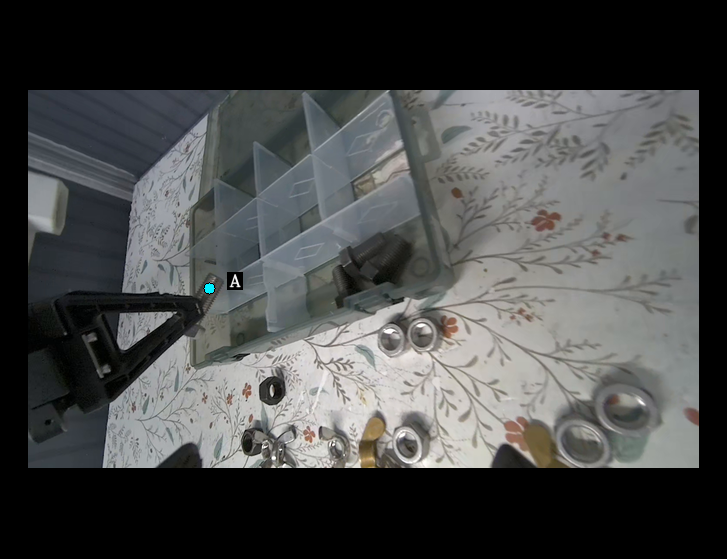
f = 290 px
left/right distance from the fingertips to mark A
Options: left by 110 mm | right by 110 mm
left by 110 mm
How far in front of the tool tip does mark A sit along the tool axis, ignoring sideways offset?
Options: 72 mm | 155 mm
155 mm
